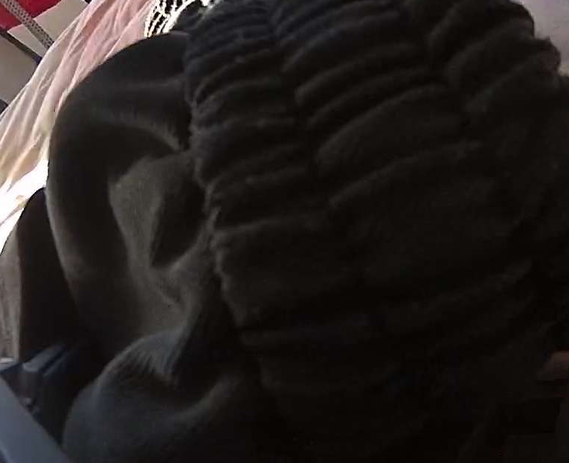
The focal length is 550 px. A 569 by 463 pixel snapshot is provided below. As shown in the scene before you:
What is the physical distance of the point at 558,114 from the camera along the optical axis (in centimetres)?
5.9

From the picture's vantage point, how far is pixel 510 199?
0.058 meters

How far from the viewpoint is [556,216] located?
0.188 ft

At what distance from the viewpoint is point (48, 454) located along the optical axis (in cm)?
6.3

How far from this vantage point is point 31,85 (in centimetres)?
61.9

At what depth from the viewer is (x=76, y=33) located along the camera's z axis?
1.911ft

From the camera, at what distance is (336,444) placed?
61mm
